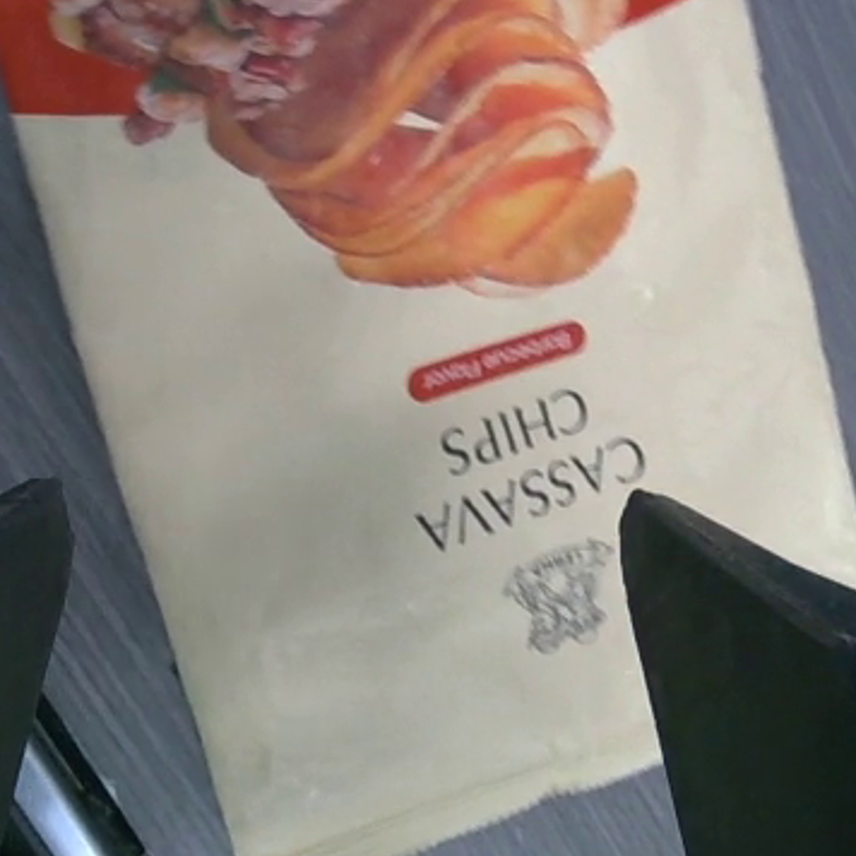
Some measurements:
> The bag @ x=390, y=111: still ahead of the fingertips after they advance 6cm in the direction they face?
Yes
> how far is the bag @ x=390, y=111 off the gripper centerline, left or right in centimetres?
1.0cm right
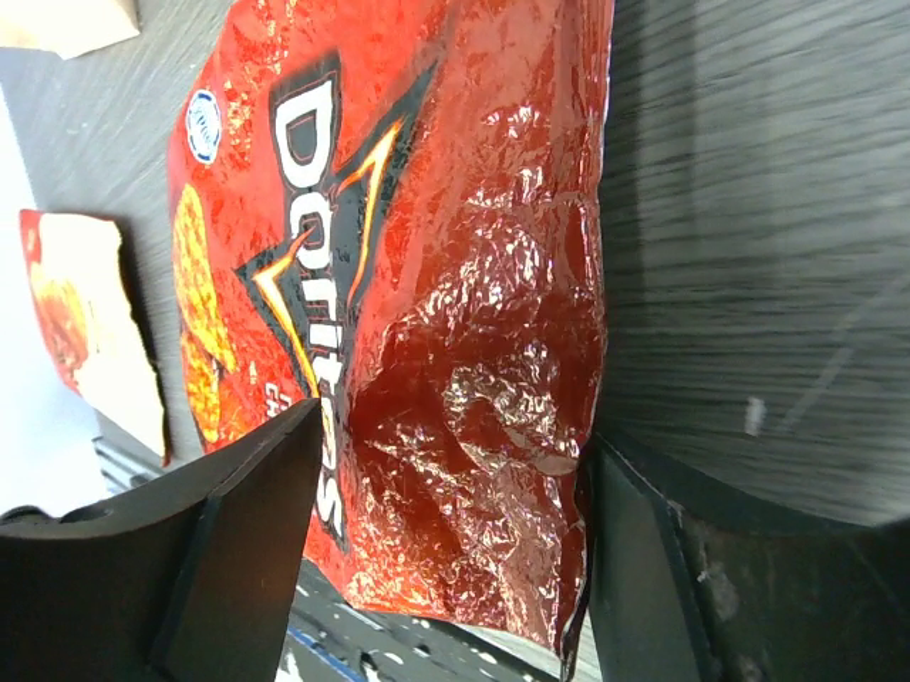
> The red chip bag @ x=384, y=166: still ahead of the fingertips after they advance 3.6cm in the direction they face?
No
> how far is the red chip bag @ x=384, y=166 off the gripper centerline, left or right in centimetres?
1.2cm left
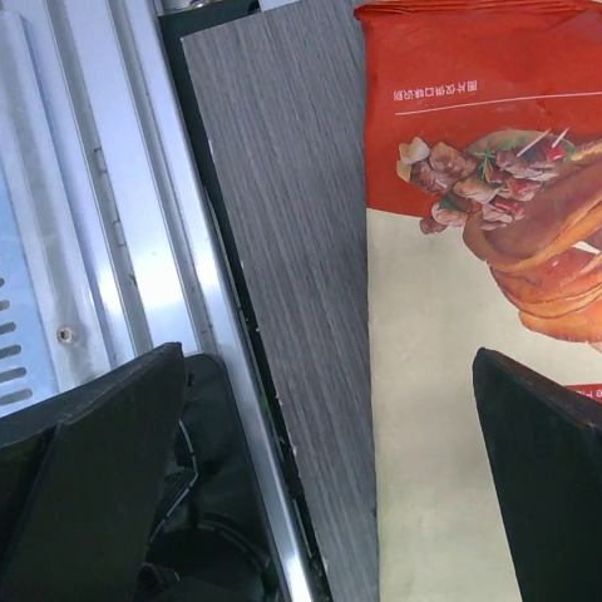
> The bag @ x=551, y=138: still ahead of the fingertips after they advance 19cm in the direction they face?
No
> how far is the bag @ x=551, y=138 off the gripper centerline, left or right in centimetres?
8.6cm right
